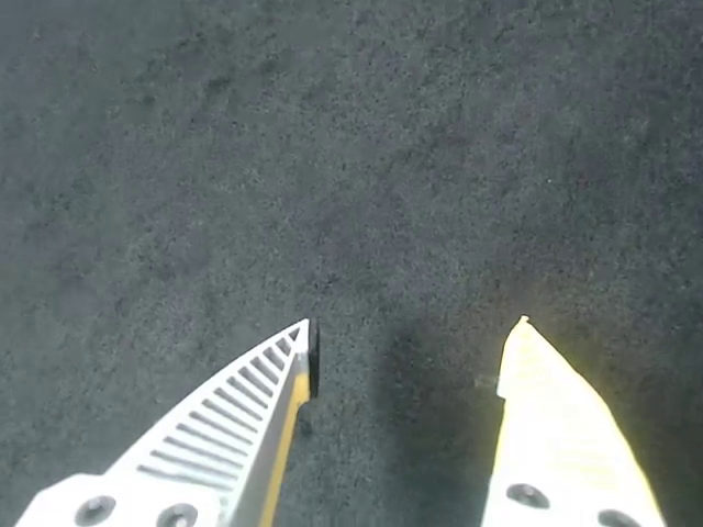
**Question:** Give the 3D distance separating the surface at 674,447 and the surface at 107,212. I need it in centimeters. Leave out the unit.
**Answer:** 18.5

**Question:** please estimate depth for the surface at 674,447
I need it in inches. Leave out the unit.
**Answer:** 5.2

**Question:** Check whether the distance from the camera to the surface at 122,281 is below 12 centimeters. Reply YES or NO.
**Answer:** NO

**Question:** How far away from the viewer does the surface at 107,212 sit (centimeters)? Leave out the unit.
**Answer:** 17.1

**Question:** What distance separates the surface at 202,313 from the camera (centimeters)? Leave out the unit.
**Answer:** 16.0

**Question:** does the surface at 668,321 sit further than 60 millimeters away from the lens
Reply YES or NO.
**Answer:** YES

